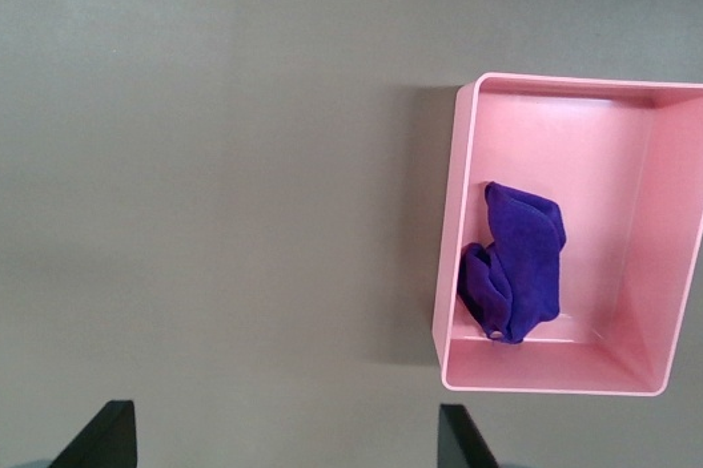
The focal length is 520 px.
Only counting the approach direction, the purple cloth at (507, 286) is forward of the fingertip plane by 38.6 centimeters.
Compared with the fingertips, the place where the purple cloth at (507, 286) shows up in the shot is higher.
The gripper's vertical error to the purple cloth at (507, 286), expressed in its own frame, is 4.9 centimeters down.
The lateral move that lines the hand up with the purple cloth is 21.0 centimeters right.
